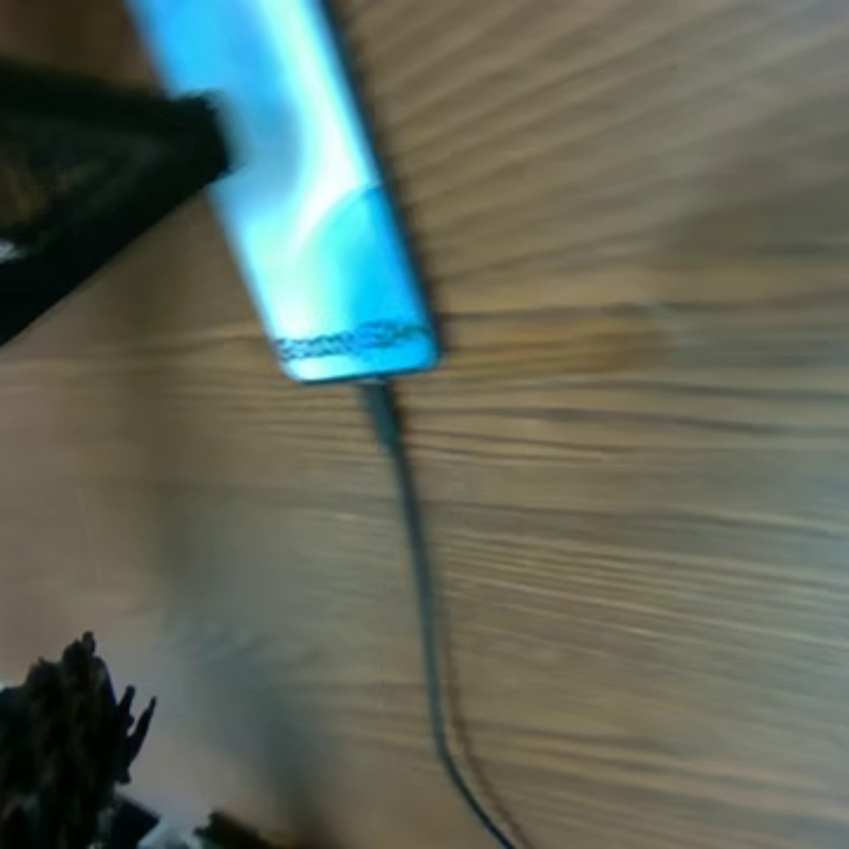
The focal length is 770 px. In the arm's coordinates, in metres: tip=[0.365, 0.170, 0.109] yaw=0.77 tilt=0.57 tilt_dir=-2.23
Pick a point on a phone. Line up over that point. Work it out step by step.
Phone: at (246, 50)
Spot straight below the gripper: (785, 366)
Gap right in the image ≈ -0.166 m
Gap up in the image ≈ 0.063 m
Image right, in the arm's axes = (cos(yaw), sin(yaw)) = (cos(0.77), sin(0.77)) = (0.718, 0.696)
Image up, in the arm's axes = (-sin(yaw), cos(yaw)) = (-0.696, 0.718)
Move = gap right * image right + gap up * image up = -0.166 * (0.718, 0.696) + 0.063 * (-0.696, 0.718) = (-0.163, -0.070) m
Target = tip + move = (0.365, 0.170) + (-0.163, -0.070) = (0.202, 0.100) m
Distance to move = sqrt((-0.163)^2 + (-0.070)^2) = 0.177 m
Already lined up (within 0.02 m)? 0.177 >= 0.02, so no
